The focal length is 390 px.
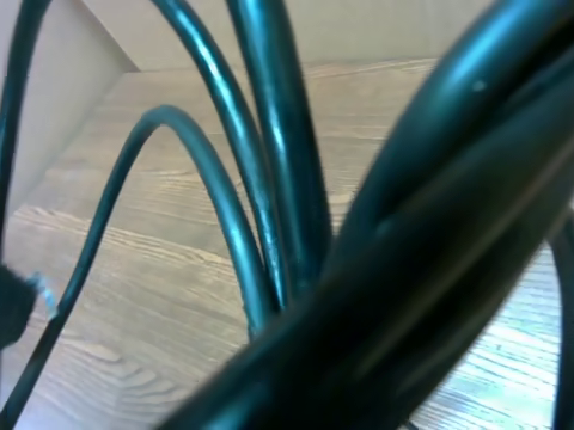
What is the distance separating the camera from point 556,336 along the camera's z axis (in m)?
0.325

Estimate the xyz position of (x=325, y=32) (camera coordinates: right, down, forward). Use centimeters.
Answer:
(6.3, -29.2, 61.5)

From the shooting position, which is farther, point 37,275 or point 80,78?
point 80,78

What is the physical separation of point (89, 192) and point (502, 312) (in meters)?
0.698

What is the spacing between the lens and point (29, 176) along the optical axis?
0.841 meters

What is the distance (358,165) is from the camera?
515 mm

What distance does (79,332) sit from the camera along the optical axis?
1.841ft

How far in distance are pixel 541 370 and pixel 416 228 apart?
340 mm

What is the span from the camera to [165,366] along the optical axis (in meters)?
0.474

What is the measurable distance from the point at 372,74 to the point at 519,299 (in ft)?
1.302

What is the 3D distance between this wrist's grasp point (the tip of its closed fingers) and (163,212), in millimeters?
566

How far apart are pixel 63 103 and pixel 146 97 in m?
0.193

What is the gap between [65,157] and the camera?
0.846 metres

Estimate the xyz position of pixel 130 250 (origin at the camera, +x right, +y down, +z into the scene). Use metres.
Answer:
(-0.238, 0.054, 0.608)

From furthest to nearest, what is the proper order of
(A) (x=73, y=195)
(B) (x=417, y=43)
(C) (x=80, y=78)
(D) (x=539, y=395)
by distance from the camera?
(C) (x=80, y=78)
(A) (x=73, y=195)
(B) (x=417, y=43)
(D) (x=539, y=395)

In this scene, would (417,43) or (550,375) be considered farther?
(417,43)

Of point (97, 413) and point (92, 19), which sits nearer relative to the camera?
point (97, 413)

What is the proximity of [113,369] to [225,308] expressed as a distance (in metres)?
0.167

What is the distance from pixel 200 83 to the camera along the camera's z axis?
2.587 ft

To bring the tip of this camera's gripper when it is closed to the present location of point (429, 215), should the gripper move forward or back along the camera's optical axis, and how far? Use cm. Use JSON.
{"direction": "back", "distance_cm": 2.4}

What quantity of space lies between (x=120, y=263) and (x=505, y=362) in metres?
0.524

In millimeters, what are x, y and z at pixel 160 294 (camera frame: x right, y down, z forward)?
(-170, 108, 536)

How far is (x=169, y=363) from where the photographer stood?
0.472m

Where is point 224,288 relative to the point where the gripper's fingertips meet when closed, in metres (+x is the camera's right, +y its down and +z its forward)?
(-0.084, 0.059, 0.403)

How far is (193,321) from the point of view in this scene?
49.1cm

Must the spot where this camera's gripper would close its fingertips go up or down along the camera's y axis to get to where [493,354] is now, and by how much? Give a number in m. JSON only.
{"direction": "down", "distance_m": 0.092}

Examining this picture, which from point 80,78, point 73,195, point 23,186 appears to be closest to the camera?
point 73,195
